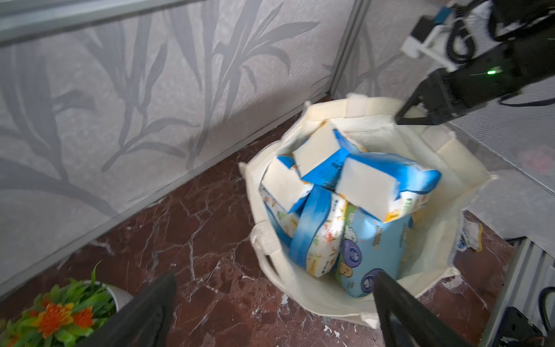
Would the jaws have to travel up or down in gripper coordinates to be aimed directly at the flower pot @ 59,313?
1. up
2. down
2.
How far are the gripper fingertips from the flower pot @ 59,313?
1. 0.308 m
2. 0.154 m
1.
